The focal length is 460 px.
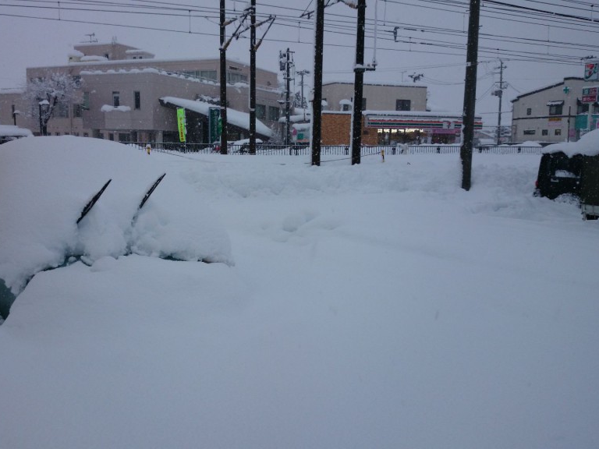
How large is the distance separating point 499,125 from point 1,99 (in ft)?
179

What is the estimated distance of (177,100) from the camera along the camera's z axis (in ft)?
131

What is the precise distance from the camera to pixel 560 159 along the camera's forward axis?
41.7ft

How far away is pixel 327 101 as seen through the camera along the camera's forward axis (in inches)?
2164

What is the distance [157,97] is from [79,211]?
3984 cm

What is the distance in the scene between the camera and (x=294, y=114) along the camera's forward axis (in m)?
58.1

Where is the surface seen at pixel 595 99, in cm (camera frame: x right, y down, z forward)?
(1972, -839, 3266)

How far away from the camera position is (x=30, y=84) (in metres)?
43.0

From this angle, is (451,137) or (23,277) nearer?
(23,277)

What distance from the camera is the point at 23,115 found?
150ft

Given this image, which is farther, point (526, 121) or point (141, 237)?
point (526, 121)

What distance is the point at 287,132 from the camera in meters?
39.0

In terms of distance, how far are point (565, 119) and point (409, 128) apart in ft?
55.0

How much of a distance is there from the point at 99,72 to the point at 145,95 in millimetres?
5520

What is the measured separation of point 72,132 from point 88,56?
532 inches

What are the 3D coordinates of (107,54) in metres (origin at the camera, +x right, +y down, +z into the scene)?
(-24.10, -21.38, 56.34)

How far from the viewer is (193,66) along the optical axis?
5344cm

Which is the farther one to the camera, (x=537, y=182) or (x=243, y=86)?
(x=243, y=86)

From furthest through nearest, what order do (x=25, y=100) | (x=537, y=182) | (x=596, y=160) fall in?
(x=25, y=100) → (x=537, y=182) → (x=596, y=160)

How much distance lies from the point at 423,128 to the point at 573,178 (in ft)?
117

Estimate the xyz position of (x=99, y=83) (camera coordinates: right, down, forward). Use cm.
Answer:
(-1845, -1299, 4140)

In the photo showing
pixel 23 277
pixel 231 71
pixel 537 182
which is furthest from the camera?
pixel 231 71

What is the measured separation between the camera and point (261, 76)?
5967 centimetres
